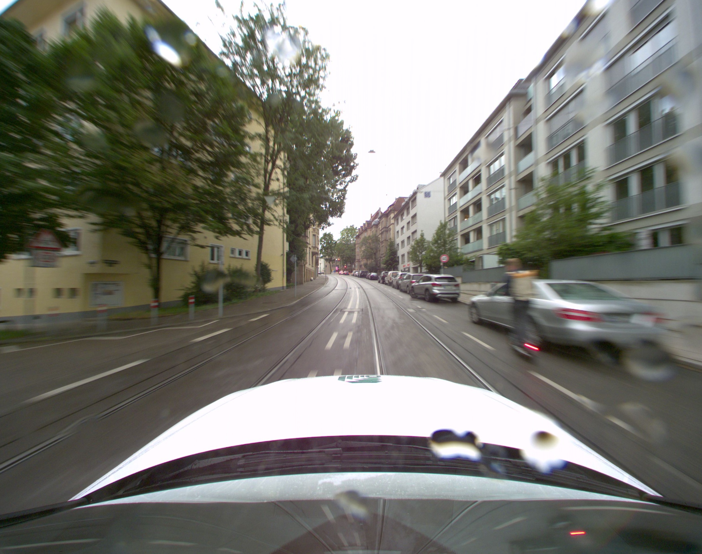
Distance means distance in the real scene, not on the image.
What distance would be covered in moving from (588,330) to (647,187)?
48.6 ft

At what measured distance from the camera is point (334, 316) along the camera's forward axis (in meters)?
9.74

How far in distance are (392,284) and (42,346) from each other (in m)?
25.8

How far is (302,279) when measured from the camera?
1520 inches

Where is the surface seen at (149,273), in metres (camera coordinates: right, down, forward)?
(-11.34, -0.13, 14.41)

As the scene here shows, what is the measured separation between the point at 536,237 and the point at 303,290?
1965 centimetres

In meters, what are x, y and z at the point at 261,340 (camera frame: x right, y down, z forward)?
(-2.29, 1.56, 6.37)

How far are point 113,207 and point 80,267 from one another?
4.37 metres

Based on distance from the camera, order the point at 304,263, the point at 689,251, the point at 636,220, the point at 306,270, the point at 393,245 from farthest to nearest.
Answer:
the point at 393,245, the point at 306,270, the point at 304,263, the point at 636,220, the point at 689,251

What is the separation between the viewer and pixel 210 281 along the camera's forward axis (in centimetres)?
1397

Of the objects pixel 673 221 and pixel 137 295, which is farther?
pixel 137 295

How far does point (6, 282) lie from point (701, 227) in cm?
3370

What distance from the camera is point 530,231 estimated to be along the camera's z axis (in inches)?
498

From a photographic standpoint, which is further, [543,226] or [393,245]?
[393,245]

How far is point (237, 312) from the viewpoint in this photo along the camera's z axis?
11.8 meters

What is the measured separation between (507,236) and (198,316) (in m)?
22.6

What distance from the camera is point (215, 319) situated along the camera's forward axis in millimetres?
10617

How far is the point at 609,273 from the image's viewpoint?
8.49 meters

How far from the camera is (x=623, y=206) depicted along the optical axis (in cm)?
1238

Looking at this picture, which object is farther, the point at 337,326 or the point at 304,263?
the point at 304,263

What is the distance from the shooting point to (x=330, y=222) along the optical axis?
3624 cm

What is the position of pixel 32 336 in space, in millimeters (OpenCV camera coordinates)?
(-10656, 1998, 8663)

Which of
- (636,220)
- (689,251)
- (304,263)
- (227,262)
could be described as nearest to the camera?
(689,251)
